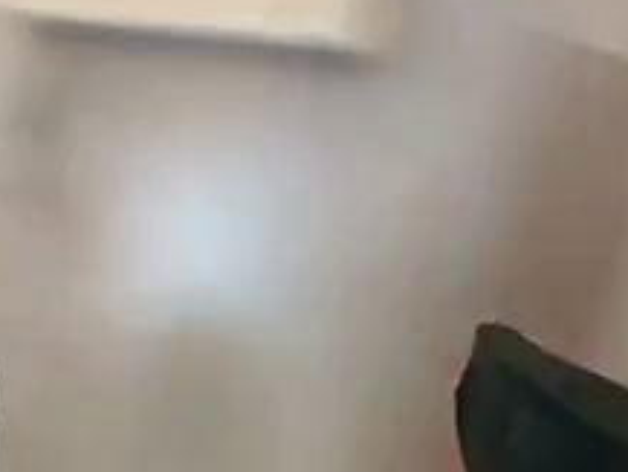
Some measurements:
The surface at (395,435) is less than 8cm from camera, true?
No
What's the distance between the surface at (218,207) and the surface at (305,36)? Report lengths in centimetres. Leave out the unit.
4.0
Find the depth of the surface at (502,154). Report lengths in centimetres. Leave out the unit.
19.8
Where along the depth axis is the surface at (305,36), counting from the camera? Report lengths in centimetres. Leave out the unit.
18.4
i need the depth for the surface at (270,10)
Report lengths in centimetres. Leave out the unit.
18.4
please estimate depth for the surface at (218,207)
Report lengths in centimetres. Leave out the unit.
19.7
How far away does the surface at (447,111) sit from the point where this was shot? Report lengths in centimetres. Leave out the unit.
19.9
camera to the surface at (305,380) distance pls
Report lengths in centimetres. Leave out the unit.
19.5
